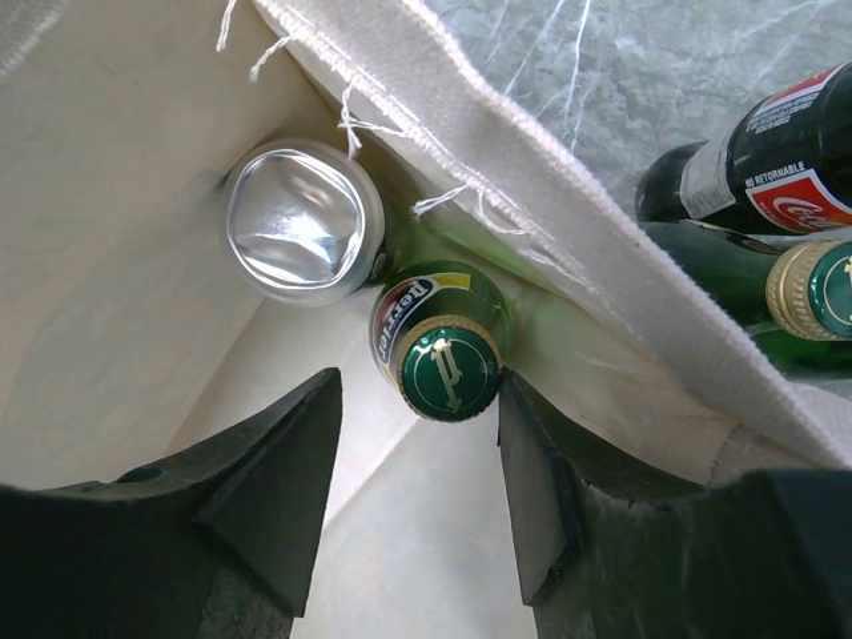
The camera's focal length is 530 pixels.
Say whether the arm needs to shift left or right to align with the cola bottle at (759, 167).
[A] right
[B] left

A

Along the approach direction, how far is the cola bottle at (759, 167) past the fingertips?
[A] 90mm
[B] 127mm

A

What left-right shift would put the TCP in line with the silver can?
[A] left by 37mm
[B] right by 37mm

A

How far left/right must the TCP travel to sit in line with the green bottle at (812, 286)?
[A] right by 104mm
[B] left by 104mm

A

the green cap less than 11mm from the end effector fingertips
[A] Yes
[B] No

B

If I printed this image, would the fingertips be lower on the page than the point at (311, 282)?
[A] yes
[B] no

A

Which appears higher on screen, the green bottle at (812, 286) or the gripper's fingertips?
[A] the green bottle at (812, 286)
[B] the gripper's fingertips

A

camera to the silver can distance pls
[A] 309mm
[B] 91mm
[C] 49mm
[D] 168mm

D

